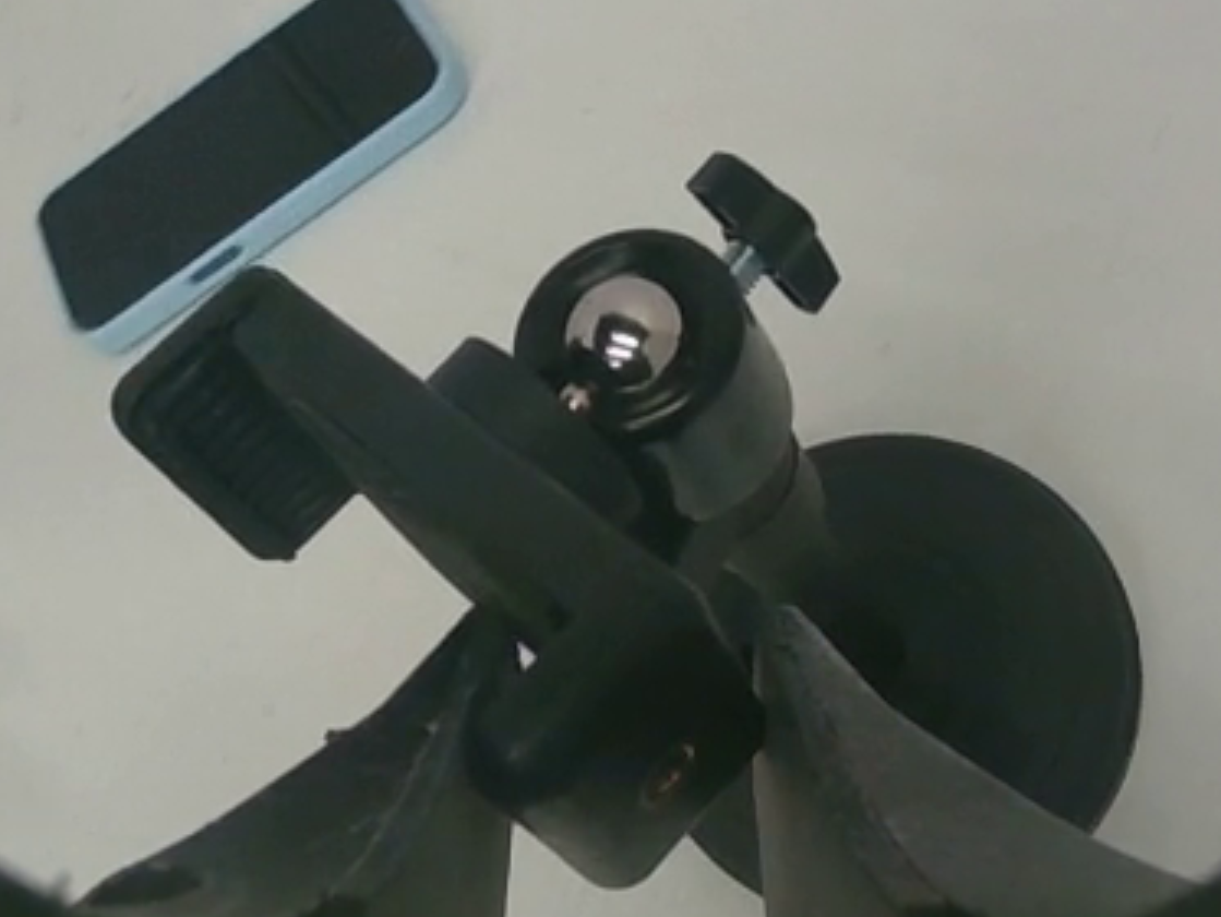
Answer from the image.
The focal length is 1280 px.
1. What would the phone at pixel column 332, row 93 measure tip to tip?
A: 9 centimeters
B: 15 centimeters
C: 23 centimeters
B: 15 centimeters
